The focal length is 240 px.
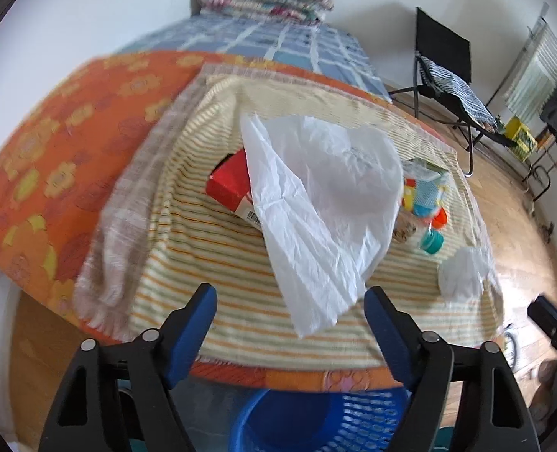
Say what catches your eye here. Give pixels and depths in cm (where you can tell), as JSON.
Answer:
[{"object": "orange flowered cover", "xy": [57, 157]}, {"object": "red carton", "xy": [228, 180], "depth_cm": 21.4}, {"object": "flat white plastic bag", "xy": [318, 215], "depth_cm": 22.5}]

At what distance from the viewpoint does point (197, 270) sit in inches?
8.19

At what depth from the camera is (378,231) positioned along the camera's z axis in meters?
0.22

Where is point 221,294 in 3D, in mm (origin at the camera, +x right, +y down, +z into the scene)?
(-52, 63, 205)

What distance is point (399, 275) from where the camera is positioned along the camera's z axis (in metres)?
0.25

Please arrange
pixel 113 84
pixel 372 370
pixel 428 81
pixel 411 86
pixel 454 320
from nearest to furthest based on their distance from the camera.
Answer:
pixel 372 370 < pixel 454 320 < pixel 113 84 < pixel 428 81 < pixel 411 86

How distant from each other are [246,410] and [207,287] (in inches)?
7.77

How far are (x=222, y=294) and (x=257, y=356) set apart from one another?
65mm

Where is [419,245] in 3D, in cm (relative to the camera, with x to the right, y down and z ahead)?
(17.7, 2.5, 25.9)

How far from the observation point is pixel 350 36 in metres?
1.16

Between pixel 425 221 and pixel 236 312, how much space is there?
22.6 centimetres

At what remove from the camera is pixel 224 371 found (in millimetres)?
177

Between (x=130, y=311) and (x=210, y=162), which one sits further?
(x=210, y=162)

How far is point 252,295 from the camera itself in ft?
0.69

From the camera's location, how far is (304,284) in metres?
0.18

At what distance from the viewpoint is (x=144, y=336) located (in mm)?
69

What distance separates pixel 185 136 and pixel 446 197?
454 mm

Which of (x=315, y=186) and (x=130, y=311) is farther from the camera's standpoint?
(x=315, y=186)
